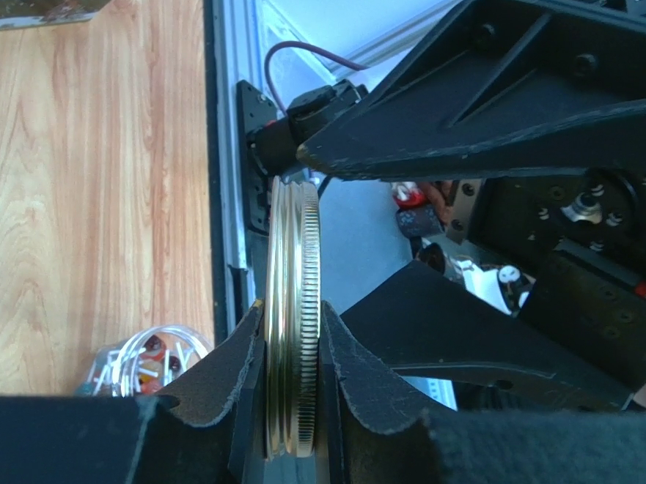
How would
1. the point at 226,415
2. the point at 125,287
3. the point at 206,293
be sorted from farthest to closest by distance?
the point at 206,293 > the point at 125,287 > the point at 226,415

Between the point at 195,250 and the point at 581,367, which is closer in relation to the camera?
the point at 581,367

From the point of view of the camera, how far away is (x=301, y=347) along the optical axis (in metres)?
0.107

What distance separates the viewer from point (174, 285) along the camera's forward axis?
0.397m

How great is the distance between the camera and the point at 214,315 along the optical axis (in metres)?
0.431

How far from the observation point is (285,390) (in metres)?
0.107

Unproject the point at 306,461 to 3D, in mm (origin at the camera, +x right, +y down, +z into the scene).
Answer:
(-18, 218, 467)

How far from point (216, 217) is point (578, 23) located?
0.417 metres

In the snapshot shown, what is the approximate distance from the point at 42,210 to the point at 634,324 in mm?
337

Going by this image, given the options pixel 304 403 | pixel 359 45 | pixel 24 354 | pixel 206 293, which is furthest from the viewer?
pixel 359 45

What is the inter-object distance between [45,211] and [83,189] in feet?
0.124

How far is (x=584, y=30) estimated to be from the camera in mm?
131

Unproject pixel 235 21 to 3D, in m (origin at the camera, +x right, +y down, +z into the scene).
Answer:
(-0.116, -0.291, 0.625)

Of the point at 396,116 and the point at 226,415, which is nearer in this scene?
the point at 226,415

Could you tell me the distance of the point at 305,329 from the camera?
0.352 feet

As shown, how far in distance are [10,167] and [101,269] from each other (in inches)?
3.58

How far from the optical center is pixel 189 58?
51.5 cm

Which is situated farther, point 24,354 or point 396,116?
point 24,354

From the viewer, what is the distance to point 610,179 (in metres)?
0.164

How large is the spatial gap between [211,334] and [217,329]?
37mm

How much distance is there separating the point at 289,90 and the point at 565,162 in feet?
2.063

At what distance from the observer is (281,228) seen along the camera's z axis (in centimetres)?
12.0

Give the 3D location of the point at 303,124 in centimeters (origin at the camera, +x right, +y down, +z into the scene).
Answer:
(-2.1, -11.8, 48.2)
